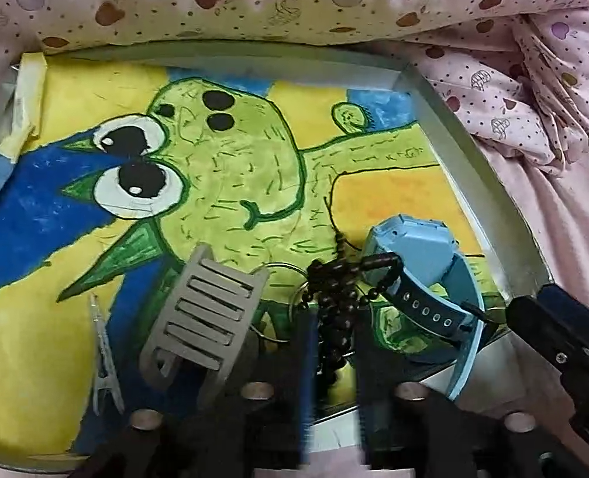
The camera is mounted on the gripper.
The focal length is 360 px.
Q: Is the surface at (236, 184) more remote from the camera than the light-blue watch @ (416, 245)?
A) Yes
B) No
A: A)
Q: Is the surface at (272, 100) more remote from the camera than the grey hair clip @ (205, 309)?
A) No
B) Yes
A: B)
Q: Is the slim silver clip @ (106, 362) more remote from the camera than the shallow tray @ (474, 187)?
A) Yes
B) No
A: B)
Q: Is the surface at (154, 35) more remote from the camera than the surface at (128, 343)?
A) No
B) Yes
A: B)
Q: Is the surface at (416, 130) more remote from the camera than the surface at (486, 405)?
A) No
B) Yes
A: B)
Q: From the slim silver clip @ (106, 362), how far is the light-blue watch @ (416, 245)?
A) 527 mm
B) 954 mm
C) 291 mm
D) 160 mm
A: D)
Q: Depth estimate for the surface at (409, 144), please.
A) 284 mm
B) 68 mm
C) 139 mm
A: A)
